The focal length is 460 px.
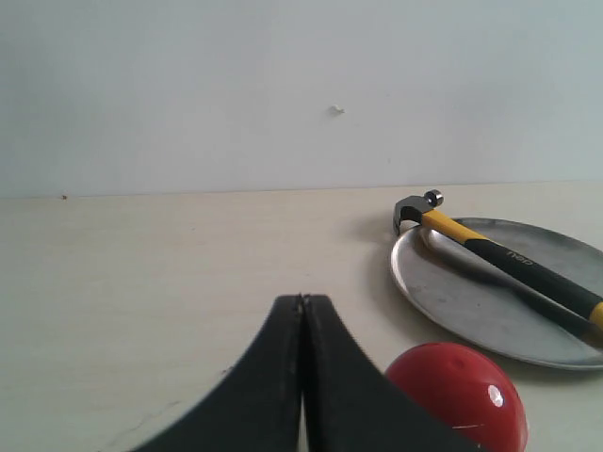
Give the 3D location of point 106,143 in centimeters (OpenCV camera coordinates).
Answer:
(-25.8, -8.2, 62.5)

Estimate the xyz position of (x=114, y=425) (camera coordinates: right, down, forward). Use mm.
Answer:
(-132, 157, 334)

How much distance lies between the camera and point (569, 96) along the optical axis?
27.55 inches

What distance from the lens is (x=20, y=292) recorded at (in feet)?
1.549

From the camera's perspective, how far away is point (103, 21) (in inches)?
21.29

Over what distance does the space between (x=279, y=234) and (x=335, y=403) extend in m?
0.520

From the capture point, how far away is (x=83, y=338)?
41.4 cm

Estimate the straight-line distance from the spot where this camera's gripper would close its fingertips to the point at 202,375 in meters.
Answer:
0.289

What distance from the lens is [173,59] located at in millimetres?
577

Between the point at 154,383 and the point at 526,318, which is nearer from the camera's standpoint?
the point at 154,383

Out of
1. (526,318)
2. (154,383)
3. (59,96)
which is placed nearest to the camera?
(154,383)

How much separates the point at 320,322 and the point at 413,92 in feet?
1.986

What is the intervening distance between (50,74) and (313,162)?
0.357 m

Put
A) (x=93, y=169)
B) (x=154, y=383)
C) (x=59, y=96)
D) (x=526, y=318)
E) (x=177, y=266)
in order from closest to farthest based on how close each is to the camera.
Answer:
(x=154, y=383)
(x=526, y=318)
(x=177, y=266)
(x=59, y=96)
(x=93, y=169)

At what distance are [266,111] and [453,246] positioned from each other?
0.988 feet

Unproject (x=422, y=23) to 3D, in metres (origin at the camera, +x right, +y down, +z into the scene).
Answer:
(0.158, -0.235, 0.602)

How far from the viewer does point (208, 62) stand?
1.922ft

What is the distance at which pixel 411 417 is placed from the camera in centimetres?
6.6

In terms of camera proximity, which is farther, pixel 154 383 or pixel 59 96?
pixel 59 96

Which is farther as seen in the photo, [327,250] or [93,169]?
[93,169]

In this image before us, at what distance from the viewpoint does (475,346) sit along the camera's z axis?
0.411 metres

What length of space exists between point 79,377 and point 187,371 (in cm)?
8.5

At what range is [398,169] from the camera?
723 mm

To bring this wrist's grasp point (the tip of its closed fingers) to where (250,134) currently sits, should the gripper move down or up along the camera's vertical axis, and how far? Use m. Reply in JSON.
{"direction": "up", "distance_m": 0.131}

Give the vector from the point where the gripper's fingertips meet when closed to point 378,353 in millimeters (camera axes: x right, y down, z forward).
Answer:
(66, 97, 284)

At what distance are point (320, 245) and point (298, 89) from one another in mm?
214

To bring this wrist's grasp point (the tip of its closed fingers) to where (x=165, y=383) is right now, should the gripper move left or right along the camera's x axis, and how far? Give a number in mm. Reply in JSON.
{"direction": "left", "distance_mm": 108}
